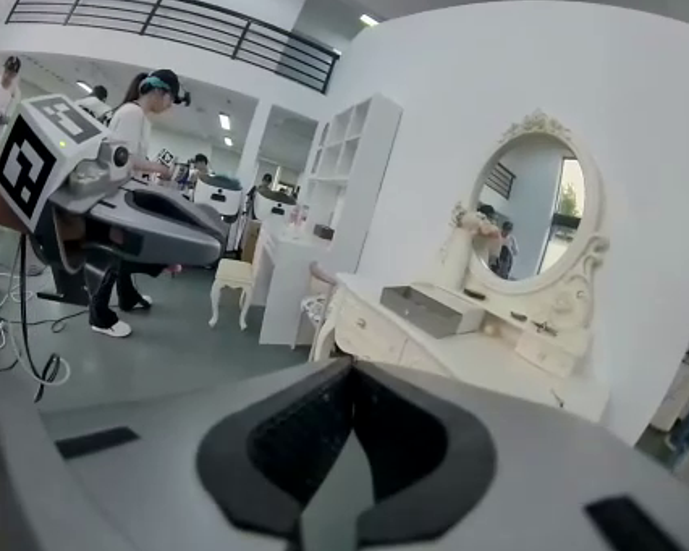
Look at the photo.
A string stretched from point (439,152) to point (500,288) would measure 78.0 cm.
A straight line from point (458,406) to point (376,346) would be 74.3 cm long.
In camera coordinates, point (456,225) has a depth of 89.4 cm.
The distance from the camera to point (500,288) is 79.2 cm.
The estimated depth of point (376,346) from the camera is 78.8 cm.
The distance from the camera to point (439,152) is 112.7 cm.
